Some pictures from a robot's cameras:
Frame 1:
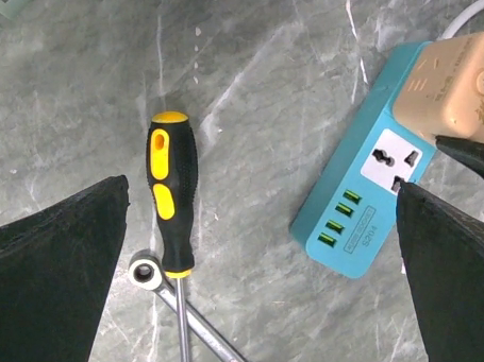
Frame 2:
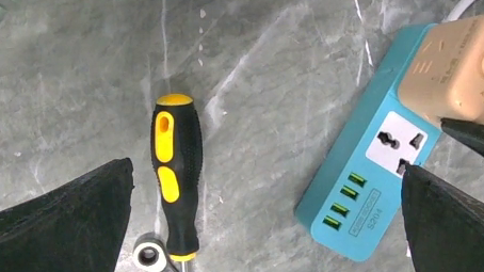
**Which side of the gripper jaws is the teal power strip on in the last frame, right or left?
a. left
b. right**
b

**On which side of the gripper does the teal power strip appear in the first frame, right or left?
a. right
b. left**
a

